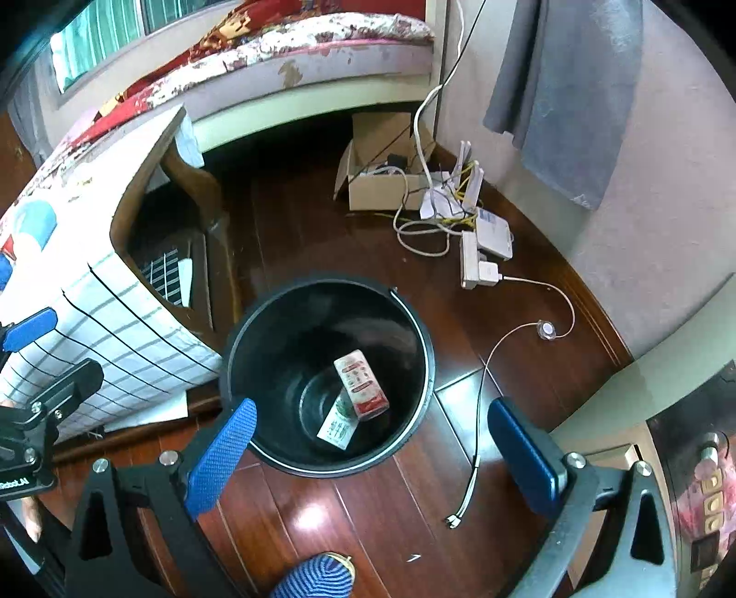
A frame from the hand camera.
Input: Figure out whether the surface at column 462, row 117 or the surface at column 347, row 490 is nearer the camera.
Output: The surface at column 347, row 490.
Input: Between the surface at column 366, row 351 and the surface at column 421, row 83, which is further from where the shot was taken?
Output: The surface at column 421, row 83.
Input: Could you estimate how far the surface at column 582, row 200 is from the camera? No need to be exact. Say it as you would aloud.
Output: Thirty-three centimetres.
Input: Is the surface at column 352, row 486 less than 30 centimetres away from where the picture was taken? Yes or no?
Output: No.
